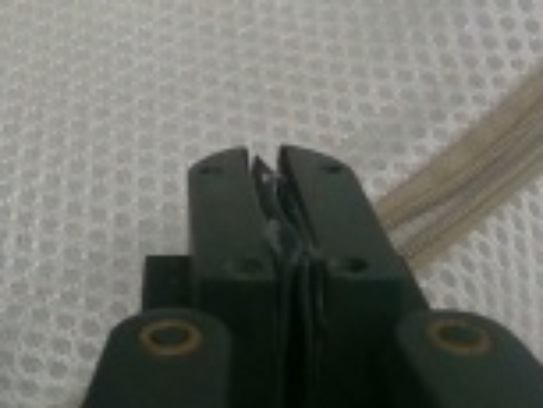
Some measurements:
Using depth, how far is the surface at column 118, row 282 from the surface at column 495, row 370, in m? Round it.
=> Looks like 0.06 m.
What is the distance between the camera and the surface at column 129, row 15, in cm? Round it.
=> 14 cm, roughly.
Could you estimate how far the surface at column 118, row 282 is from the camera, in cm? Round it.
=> It's roughly 11 cm from the lens.
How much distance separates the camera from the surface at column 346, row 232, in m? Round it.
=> Maybe 0.08 m.
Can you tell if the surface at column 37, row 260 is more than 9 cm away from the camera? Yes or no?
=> yes
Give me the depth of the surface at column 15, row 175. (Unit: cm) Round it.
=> Looks like 13 cm.
